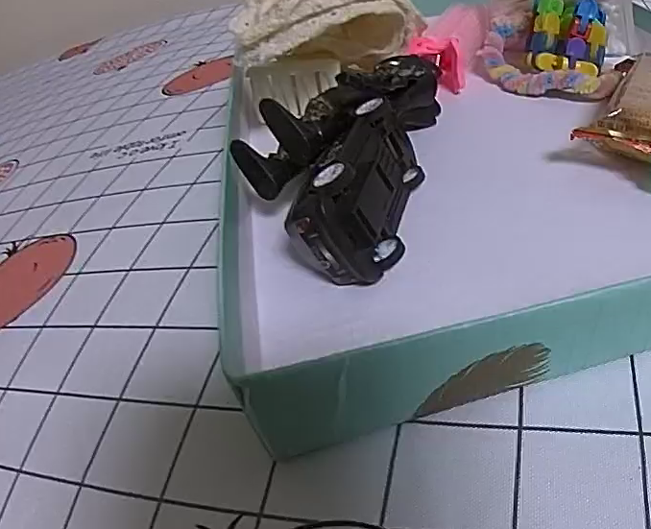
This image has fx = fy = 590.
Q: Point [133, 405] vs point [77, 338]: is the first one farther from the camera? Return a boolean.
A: False
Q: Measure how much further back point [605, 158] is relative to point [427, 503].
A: I'd say 9.0 cm.
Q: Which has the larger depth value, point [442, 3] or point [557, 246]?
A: Point [442, 3].
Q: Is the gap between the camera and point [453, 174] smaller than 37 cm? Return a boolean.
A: True
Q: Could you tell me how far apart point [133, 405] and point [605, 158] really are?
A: Straight line: 18.8 cm.
